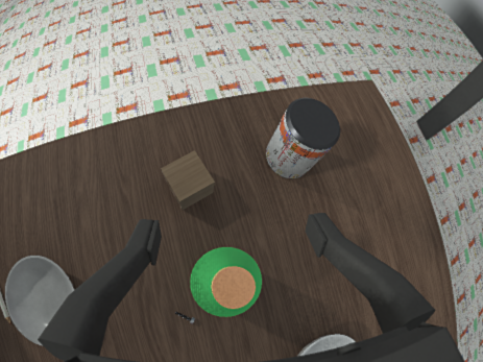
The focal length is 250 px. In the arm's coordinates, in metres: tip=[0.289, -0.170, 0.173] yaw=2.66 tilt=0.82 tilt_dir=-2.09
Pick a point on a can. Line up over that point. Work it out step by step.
Can: pixel (302, 138)
Going straight down, the gripper lands at: (210, 252)
Error right in the picture ≈ 0.102 m
Error up in the picture ≈ 0.114 m
Picture right, in the arm's axes = (cos(yaw), sin(yaw)) = (cos(2.66), sin(2.66)) = (-0.886, 0.463)
Picture up, in the arm's axes = (-sin(yaw), cos(yaw)) = (-0.463, -0.886)
Move = error right * picture right + error up * picture up = 0.102 * (-0.886, 0.463) + 0.114 * (-0.463, -0.886) = (-0.143, -0.054) m
Goal = tip + move = (0.289, -0.170) + (-0.143, -0.054) = (0.146, -0.224) m
Distance to move = sqrt((-0.143)^2 + (-0.054)^2) = 0.153 m
Already lined up (within 0.02 m)? 0.153 >= 0.02, so no
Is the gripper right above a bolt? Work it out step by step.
Bolt: pixel (186, 317)
Going straight down, the gripper lands at: (210, 252)
Error right in the picture ≈ -0.035 m
Error up in the picture ≈ -0.089 m
Picture right, in the arm's axes = (cos(yaw), sin(yaw)) = (cos(2.66), sin(2.66)) = (-0.886, 0.463)
Picture up, in the arm's axes = (-sin(yaw), cos(yaw)) = (-0.463, -0.886)
Move = error right * picture right + error up * picture up = -0.035 * (-0.886, 0.463) + (-0.089) * (-0.463, -0.886) = (0.072, 0.063) m
Goal = tip + move = (0.289, -0.170) + (0.072, 0.063) = (0.361, -0.107) m
Distance to move = sqrt(0.072^2 + 0.063^2) = 0.096 m
Lined up (within 0.02 m)? 0.096 >= 0.02, so no
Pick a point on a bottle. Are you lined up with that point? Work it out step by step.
Bottle: pixel (226, 282)
Going straight down, the gripper lands at: (210, 252)
Error right in the picture ≈ 0.004 m
Error up in the picture ≈ -0.029 m
Picture right, in the arm's axes = (cos(yaw), sin(yaw)) = (cos(2.66), sin(2.66)) = (-0.886, 0.463)
Picture up, in the arm's axes = (-sin(yaw), cos(yaw)) = (-0.463, -0.886)
Move = error right * picture right + error up * picture up = 0.004 * (-0.886, 0.463) + (-0.029) * (-0.463, -0.886) = (0.010, 0.028) m
Goal = tip + move = (0.289, -0.170) + (0.010, 0.028) = (0.299, -0.142) m
Distance to move = sqrt(0.010^2 + 0.028^2) = 0.030 m
Lined up (within 0.02 m)? 0.030 >= 0.02, so no
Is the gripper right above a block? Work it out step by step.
Block: pixel (188, 179)
Going straight down, the gripper lands at: (210, 252)
Error right in the picture ≈ -0.028 m
Error up in the picture ≈ 0.087 m
Picture right, in the arm's axes = (cos(yaw), sin(yaw)) = (cos(2.66), sin(2.66)) = (-0.886, 0.463)
Picture up, in the arm's axes = (-sin(yaw), cos(yaw)) = (-0.463, -0.886)
Move = error right * picture right + error up * picture up = -0.028 * (-0.886, 0.463) + 0.087 * (-0.463, -0.886) = (-0.015, -0.090) m
Goal = tip + move = (0.289, -0.170) + (-0.015, -0.090) = (0.274, -0.260) m
Distance to move = sqrt((-0.015)^2 + (-0.090)^2) = 0.091 m
Lined up (within 0.02 m)? 0.091 >= 0.02, so no
